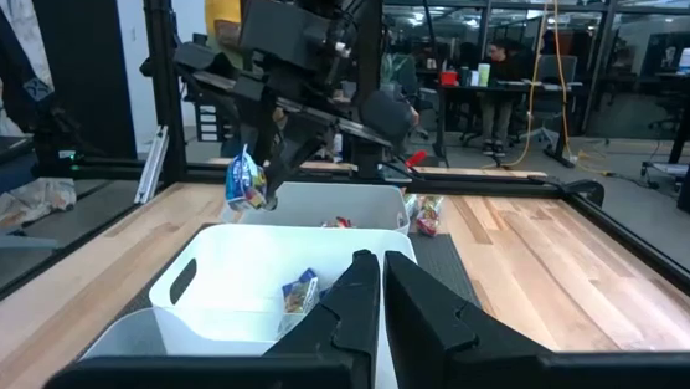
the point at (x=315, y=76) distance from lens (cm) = 28.8
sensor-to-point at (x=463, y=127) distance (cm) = 434.8
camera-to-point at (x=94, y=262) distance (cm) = 47.5
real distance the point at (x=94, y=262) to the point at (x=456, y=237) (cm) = 46.2
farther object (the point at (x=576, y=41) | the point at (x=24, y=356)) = point at (x=576, y=41)
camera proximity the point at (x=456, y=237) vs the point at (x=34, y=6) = point at (x=456, y=237)
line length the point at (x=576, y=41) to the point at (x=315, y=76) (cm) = 463.0
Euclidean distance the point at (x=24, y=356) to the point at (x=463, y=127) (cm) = 438.8
